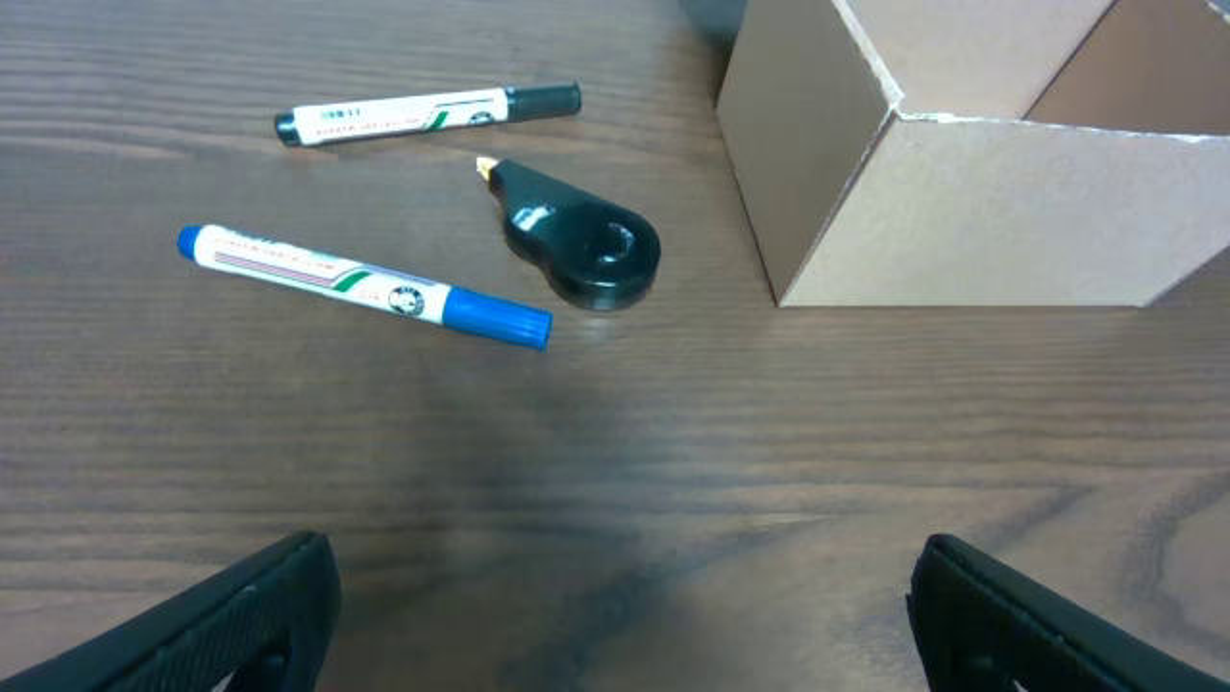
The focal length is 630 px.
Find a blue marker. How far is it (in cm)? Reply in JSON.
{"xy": [237, 252], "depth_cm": 22.5}
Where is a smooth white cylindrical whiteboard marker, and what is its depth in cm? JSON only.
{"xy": [314, 125], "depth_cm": 26.8}
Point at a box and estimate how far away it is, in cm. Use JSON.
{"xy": [981, 143], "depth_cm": 19.5}
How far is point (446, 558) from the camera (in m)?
0.19
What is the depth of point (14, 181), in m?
0.25
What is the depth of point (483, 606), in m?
0.19
